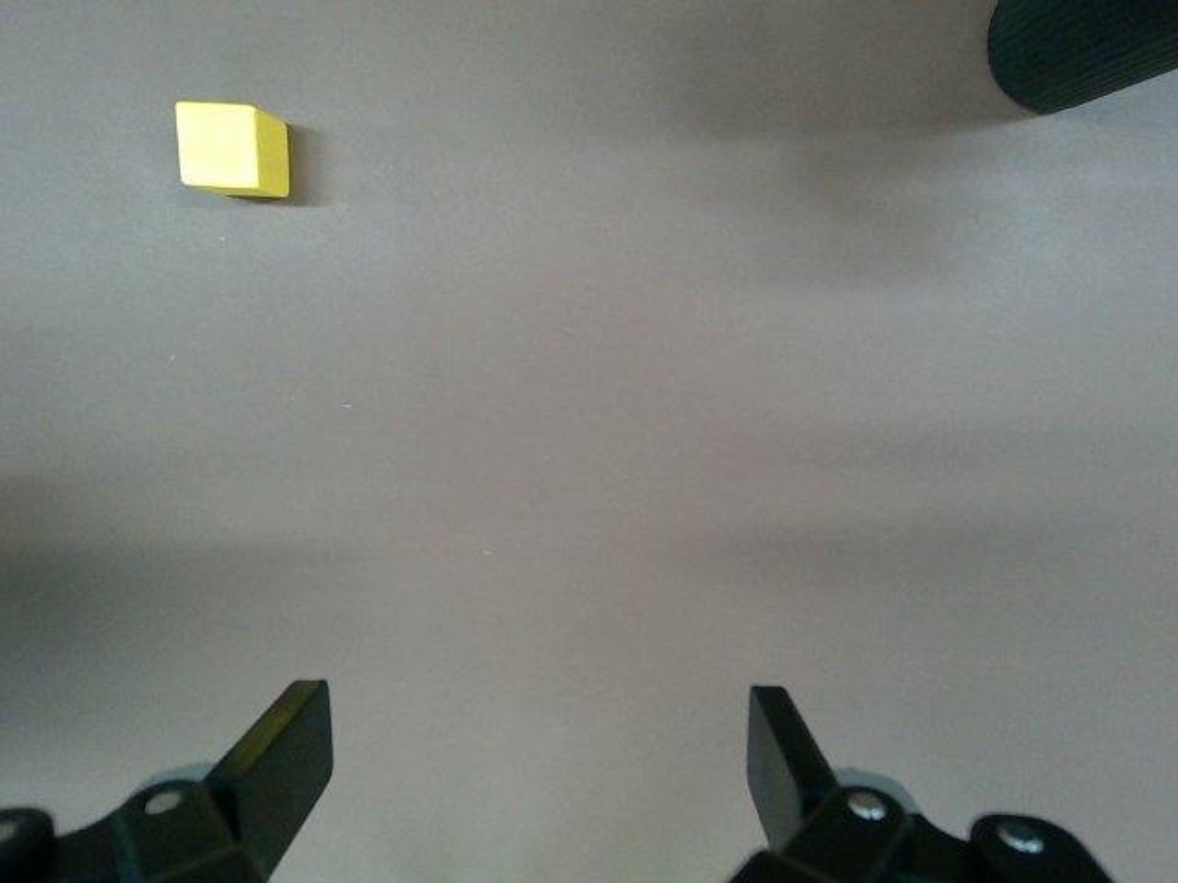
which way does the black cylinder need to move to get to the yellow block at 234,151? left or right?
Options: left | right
left
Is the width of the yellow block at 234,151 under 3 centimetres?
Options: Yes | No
No
